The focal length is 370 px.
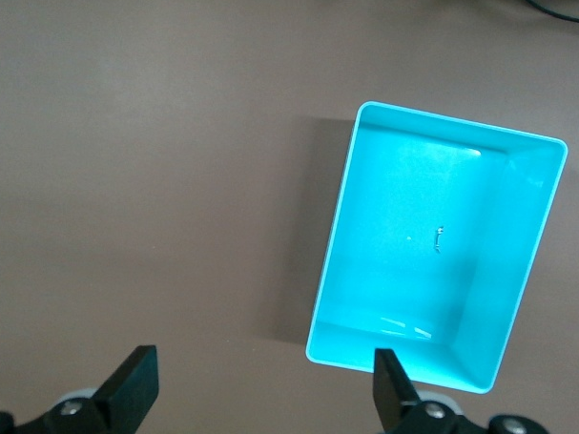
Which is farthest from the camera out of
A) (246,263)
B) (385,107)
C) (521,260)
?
(246,263)

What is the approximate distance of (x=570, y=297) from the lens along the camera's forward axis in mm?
538

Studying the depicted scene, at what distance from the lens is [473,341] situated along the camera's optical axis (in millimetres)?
509

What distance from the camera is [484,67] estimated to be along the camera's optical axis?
19.56 inches

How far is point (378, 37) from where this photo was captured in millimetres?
496

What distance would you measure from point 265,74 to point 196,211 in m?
0.216

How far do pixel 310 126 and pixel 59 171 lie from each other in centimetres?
36.9

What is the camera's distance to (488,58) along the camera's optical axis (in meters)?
0.495

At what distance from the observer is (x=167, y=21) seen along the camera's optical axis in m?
0.502

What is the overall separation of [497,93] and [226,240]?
0.432 meters

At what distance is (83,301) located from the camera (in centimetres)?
56.5

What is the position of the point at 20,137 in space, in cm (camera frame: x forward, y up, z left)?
(53.2, 11.4, 38.8)

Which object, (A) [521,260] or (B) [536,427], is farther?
(A) [521,260]

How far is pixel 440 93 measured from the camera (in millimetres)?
504

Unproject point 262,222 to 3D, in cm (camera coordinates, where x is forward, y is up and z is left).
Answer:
(53.8, -0.8, 3.9)

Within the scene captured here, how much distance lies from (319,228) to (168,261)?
230 mm

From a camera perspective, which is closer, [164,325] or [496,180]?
[496,180]

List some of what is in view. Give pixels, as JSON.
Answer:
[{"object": "bin", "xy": [336, 249]}]
